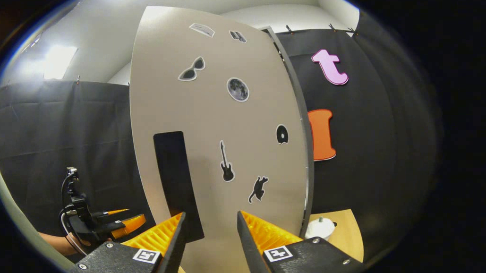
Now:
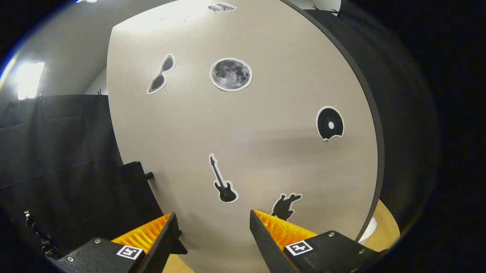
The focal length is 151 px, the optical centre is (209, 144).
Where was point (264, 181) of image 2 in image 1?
[257, 157]
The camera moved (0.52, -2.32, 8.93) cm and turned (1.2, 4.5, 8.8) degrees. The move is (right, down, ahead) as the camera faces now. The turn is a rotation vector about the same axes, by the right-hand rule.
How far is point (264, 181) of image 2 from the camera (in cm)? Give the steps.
In image 1: (257, 157)
Lens distortion: too large to triangulate
Depth ≈ 13.7 cm
